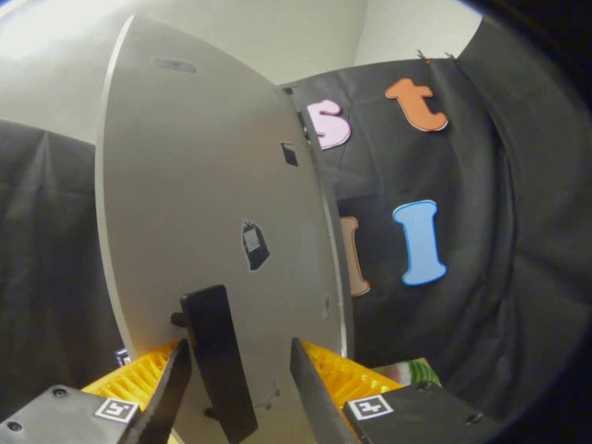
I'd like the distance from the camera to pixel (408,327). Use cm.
77.4 centimeters

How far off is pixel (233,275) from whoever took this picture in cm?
19.7 centimeters

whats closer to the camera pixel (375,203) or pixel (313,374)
Pixel (313,374)

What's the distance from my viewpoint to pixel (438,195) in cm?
75.1 centimeters

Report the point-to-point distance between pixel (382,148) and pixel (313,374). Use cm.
85.3 centimeters

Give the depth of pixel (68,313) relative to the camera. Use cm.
58.2 centimeters

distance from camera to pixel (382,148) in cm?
80.8 centimeters

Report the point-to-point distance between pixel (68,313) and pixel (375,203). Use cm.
119.3 centimeters

